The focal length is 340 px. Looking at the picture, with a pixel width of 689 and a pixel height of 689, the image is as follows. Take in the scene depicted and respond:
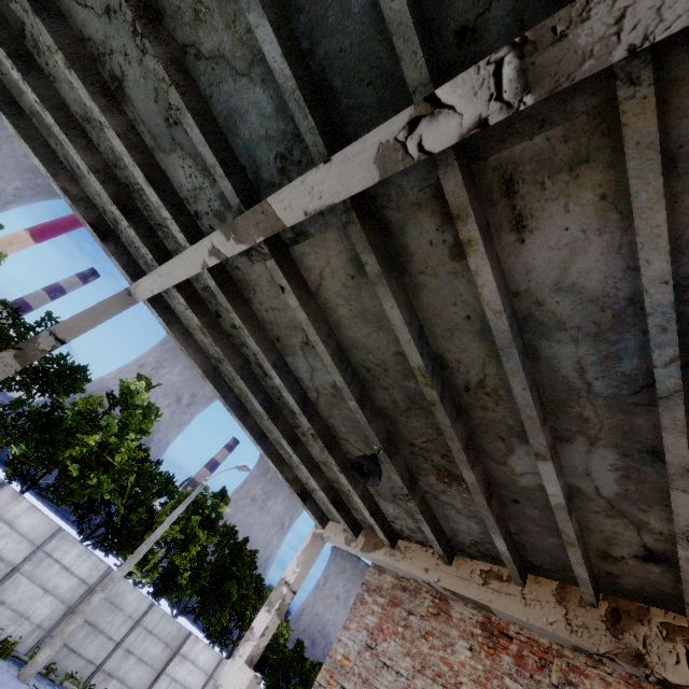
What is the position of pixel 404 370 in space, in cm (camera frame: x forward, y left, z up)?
(454, -79, -35)

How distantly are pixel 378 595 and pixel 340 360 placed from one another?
19.4 ft

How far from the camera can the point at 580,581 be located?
4.93m

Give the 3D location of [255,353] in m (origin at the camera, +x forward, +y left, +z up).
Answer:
(5.43, 1.40, -0.14)

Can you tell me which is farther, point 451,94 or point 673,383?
point 673,383

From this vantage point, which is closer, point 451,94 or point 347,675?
point 451,94

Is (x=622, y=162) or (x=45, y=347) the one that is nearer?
(x=622, y=162)

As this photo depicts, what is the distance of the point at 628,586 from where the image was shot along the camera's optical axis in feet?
16.2

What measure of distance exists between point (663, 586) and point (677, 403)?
11.7ft

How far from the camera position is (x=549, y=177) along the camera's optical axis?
104 inches

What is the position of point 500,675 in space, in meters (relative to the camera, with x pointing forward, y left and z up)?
(5.57, -2.51, -5.35)

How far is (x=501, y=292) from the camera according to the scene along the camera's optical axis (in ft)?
10.2

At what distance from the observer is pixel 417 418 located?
497 cm

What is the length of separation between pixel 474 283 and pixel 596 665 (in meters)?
6.24

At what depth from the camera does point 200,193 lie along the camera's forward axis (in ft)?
14.4

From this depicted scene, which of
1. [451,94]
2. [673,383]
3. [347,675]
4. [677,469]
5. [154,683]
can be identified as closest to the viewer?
[451,94]

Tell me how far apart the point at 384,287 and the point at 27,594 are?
20200 mm

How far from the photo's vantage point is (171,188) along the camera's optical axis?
4527 mm

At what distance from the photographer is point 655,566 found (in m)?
4.48

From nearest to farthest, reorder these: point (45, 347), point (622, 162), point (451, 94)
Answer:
point (451, 94) < point (622, 162) < point (45, 347)

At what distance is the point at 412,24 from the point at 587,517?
222 inches

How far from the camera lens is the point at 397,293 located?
144 inches

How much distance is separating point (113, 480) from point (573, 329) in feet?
81.5
